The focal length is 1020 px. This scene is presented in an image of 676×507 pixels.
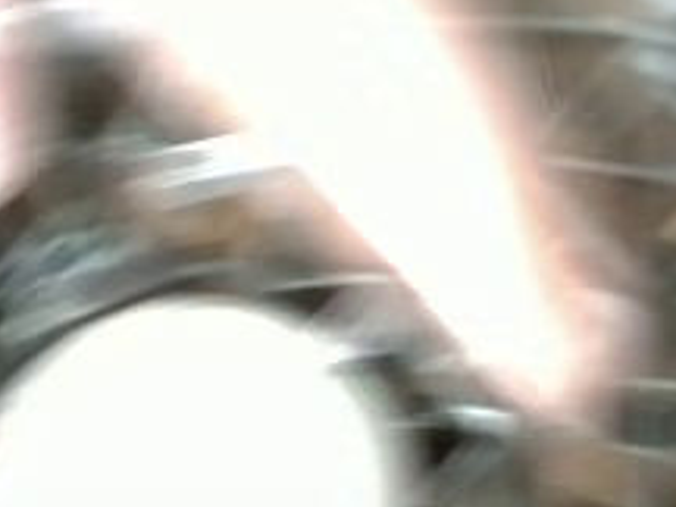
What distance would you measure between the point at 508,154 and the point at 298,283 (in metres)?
0.073

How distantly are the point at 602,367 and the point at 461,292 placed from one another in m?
0.046

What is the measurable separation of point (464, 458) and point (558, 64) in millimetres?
119

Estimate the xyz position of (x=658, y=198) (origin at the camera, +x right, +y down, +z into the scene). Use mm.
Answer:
(87, -15, 277)

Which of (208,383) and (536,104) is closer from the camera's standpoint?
(208,383)

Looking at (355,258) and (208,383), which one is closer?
(208,383)

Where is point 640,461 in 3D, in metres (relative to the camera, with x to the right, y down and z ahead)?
(0.088, 0.061, 0.295)

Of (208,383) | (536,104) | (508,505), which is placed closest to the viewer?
(208,383)

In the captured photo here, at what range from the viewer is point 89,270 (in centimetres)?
32.1

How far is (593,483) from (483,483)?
0.032 meters

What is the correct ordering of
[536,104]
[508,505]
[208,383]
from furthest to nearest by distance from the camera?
[508,505] → [536,104] → [208,383]

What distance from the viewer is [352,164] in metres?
0.296

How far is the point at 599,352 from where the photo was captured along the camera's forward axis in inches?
11.46

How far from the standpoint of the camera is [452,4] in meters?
0.282

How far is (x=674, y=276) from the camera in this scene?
0.922 feet

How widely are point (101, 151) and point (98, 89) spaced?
0.062ft

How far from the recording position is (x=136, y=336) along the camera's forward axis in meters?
0.248

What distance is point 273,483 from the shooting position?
0.820 ft

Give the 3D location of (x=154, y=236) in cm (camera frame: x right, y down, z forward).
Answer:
(-5.7, -0.5, 31.6)

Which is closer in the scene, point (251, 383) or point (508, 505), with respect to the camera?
point (251, 383)

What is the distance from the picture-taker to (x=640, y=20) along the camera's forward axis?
269 millimetres

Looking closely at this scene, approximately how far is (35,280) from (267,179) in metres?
0.084

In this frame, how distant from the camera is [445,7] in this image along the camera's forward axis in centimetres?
28.2
